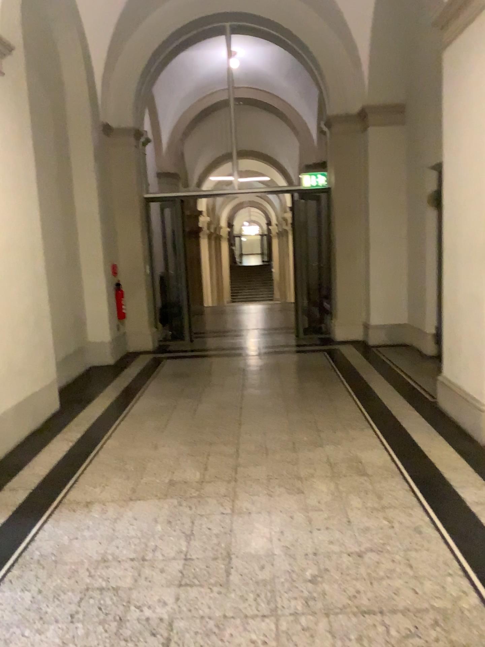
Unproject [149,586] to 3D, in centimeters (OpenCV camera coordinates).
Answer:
(-40, 112, 228)

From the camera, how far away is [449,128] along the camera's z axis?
13.1 ft

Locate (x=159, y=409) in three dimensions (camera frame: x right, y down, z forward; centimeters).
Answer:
(-74, 77, 468)

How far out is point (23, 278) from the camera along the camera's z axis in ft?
14.4

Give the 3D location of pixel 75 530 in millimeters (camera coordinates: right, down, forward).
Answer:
(-861, 1073, 2750)

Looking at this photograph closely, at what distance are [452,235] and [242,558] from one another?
2822mm

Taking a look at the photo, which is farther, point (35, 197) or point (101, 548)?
point (35, 197)

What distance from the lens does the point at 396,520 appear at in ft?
8.87

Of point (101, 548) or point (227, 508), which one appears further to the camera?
point (227, 508)

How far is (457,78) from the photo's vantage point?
12.5 ft

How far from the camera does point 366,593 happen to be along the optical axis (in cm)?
217

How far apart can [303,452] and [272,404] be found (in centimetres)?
111

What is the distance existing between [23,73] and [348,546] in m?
4.28

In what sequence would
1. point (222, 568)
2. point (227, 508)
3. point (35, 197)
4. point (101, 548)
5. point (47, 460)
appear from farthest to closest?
point (35, 197) > point (47, 460) > point (227, 508) > point (101, 548) > point (222, 568)

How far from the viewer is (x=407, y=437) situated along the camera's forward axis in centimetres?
378

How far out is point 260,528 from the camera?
8.84 feet

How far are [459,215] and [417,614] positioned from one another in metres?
2.80

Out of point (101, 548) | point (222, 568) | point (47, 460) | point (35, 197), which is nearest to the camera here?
point (222, 568)

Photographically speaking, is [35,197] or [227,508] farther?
[35,197]

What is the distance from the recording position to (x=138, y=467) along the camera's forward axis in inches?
138

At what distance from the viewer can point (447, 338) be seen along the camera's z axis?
418cm

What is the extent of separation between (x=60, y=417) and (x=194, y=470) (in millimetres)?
1715

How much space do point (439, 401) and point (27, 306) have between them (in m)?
3.45
